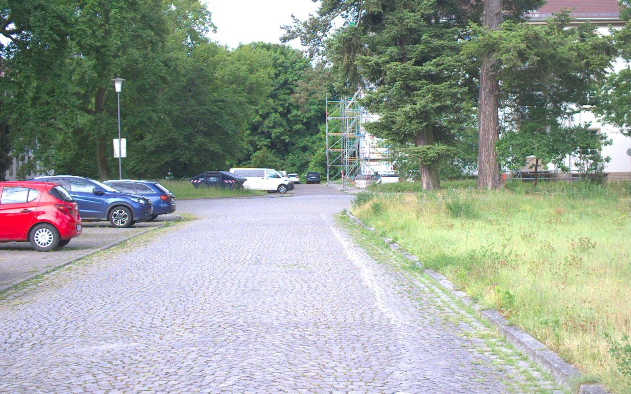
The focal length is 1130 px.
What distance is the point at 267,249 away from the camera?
22570 millimetres

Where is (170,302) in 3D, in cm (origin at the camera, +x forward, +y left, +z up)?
(1337, 170, -130)

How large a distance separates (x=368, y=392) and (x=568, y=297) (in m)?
4.47

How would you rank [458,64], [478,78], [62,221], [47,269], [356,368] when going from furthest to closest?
[478,78]
[458,64]
[62,221]
[47,269]
[356,368]

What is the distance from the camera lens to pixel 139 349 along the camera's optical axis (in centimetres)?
1018

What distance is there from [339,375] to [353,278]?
768cm

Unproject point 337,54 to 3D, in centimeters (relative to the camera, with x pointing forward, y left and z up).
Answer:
(4970, -104, 606)

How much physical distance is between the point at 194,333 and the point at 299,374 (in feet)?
8.45

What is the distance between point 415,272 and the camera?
17.6 m

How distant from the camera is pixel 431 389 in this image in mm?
8127

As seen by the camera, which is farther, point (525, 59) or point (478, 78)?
point (478, 78)

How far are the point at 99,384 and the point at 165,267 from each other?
10763 millimetres

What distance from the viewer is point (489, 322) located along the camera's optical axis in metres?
11.6

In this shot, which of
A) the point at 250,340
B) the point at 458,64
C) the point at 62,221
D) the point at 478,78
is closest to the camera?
the point at 250,340

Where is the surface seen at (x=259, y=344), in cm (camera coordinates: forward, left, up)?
(1019, 49, -136)

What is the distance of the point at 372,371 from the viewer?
8840mm

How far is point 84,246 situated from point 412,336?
1641 cm

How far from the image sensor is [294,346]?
10.1 meters

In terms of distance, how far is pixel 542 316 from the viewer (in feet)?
35.6

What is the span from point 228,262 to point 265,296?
18.4ft

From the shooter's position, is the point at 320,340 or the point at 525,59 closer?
the point at 320,340

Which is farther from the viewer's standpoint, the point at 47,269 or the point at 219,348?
the point at 47,269

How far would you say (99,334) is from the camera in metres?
11.2
